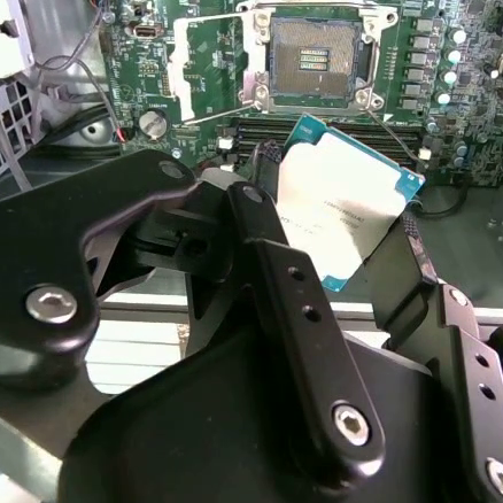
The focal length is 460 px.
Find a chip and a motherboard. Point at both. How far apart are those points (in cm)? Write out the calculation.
Chip: pixel (312, 59), depth ~ 30.3 cm
Motherboard: pixel (440, 53), depth ~ 30.0 cm
Gap across the image ~ 8.5 cm
Depth gap = 30.3 - 30.0 = 0.3 cm
Distance = sqrt(gap across the image**2 + depth gap**2) = sqrt(8.5**2 + 0.3**2) = 8.5 cm
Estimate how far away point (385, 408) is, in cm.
8.0
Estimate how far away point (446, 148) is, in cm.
33.9
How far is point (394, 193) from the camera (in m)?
0.151
